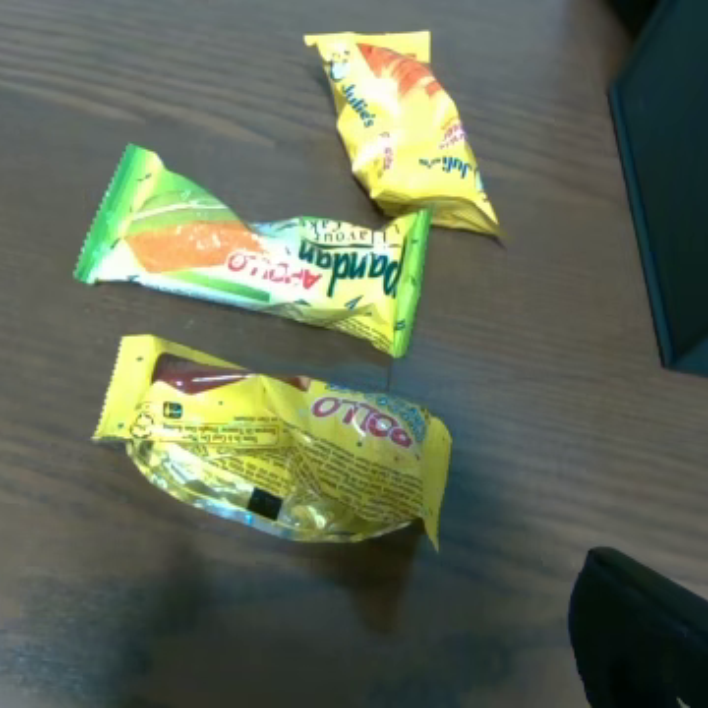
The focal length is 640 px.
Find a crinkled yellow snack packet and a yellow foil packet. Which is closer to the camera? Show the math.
Crinkled yellow snack packet: at (413, 164), depth ≈ 25.5 cm
Yellow foil packet: at (307, 459), depth ≈ 18.4 cm
Compare the depths: 18.4 < 25.5
Answer: yellow foil packet
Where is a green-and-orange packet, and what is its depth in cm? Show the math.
Pixel: (321, 272)
Edges: (98, 208), (419, 285)
Span in the image = √((419 - 98)² + (285 - 208)²) = 330 px
Real span ≈ 12.0 cm
Depth = focal length × real span / span in the image = 640 × 12.0 / 330 = 23.3 cm
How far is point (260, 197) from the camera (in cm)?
27.1
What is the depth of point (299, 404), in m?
0.19
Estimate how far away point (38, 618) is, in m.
0.18
